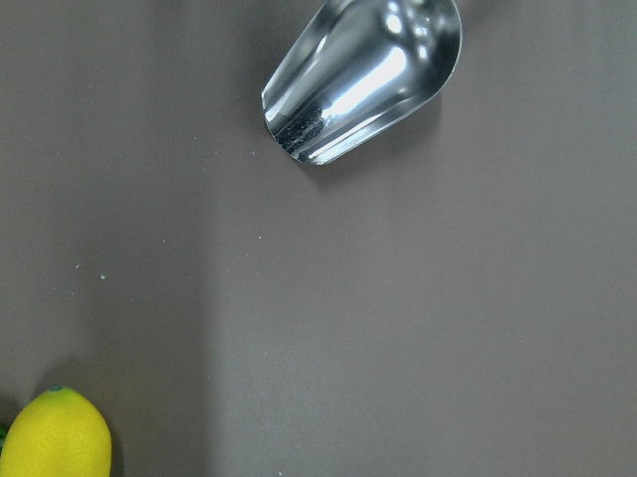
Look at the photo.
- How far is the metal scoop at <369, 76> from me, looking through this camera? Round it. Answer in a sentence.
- The camera is 32 centimeters from the metal scoop at <369, 76>.
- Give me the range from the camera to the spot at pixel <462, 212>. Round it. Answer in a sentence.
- It's 35 centimeters away.
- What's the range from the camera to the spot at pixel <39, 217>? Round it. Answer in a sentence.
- Its depth is about 33 centimeters.
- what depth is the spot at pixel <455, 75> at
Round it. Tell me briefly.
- About 35 centimeters.
